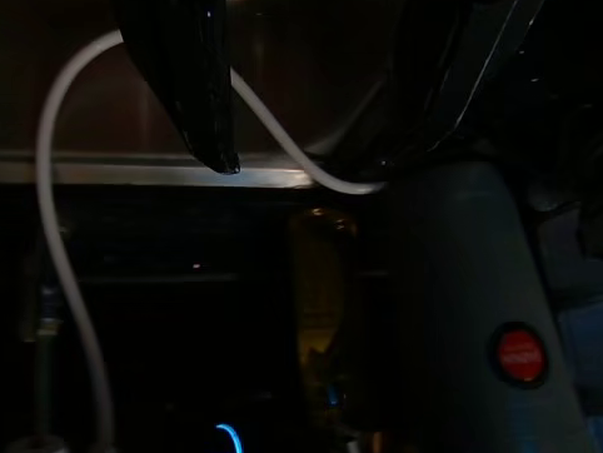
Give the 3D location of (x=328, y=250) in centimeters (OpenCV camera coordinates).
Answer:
(2.6, 2.5, 51.2)

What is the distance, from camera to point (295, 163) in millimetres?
449

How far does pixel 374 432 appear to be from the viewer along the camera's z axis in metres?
0.455

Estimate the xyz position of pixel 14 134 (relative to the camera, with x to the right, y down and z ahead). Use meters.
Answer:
(-0.238, -0.077, 0.390)

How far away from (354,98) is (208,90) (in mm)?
319

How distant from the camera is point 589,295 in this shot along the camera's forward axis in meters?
0.508

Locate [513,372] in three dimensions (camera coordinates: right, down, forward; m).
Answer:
(0.152, 0.105, 0.368)

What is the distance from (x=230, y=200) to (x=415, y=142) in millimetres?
394

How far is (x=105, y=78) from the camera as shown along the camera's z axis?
0.426 meters

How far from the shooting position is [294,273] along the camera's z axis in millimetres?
489

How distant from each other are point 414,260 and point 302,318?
0.130m

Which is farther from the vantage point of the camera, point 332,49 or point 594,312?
point 594,312

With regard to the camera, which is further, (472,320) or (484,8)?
(472,320)

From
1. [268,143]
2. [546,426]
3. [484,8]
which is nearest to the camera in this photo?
[484,8]

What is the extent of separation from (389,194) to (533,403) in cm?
19.4

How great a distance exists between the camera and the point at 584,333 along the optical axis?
520 mm

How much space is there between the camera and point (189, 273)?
0.518 m

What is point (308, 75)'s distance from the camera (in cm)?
42.8

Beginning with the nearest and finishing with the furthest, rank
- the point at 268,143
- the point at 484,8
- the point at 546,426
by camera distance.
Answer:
the point at 484,8 → the point at 546,426 → the point at 268,143

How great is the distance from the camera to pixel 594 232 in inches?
14.51

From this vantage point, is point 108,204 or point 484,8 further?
point 108,204

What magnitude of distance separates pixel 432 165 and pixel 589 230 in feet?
0.402

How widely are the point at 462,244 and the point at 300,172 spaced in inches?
6.06
